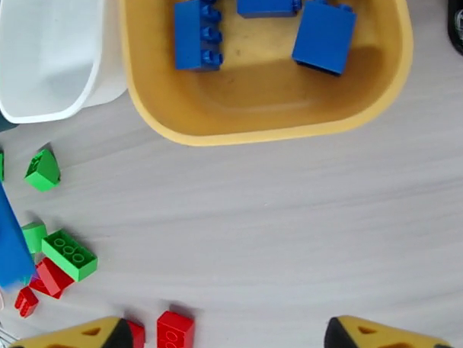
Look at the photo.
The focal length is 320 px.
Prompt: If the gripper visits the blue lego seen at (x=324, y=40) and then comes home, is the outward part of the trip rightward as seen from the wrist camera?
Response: Yes

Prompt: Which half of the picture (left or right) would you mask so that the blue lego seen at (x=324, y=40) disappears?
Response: Right

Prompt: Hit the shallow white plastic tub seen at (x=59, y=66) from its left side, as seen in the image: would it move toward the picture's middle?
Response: Yes

